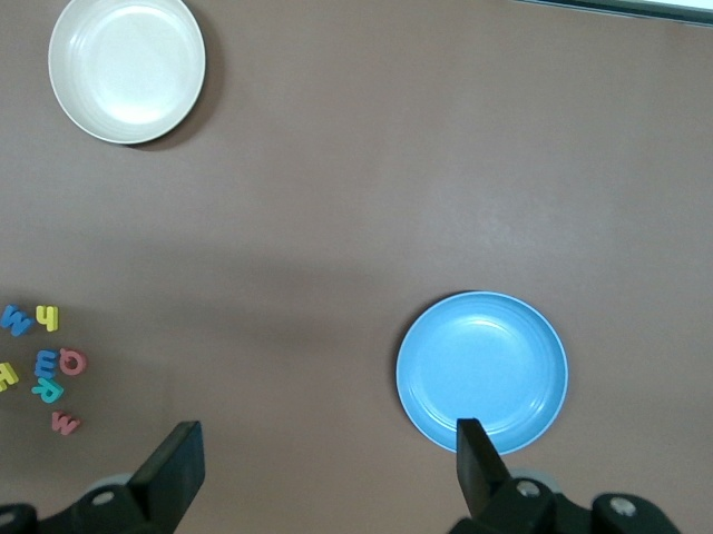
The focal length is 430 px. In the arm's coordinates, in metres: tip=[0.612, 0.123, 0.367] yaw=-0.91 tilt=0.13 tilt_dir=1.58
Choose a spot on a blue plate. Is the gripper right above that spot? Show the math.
Blue plate: at (481, 356)
Going straight down, the gripper lands at: (378, 305)
Offset right in the picture ~ 0.124 m
Offset up in the picture ~ -0.062 m
Picture right, in the arm's axes = (cos(yaw), sin(yaw)) = (cos(-0.91), sin(-0.91)) = (0.614, -0.790)
Picture up, in the arm's axes = (-sin(yaw), cos(yaw)) = (0.790, 0.614)
Move = offset right * picture right + offset up * picture up = 0.124 * (0.614, -0.790) + (-0.062) * (0.790, 0.614) = (0.027, -0.136) m
Goal = tip + move = (0.612, 0.123) + (0.027, -0.136) = (0.639, -0.013) m
Distance to move = sqrt(0.027**2 + (-0.136)**2) = 0.139 m
Lined up (within 0.02 m)? 0.139 >= 0.02, so no
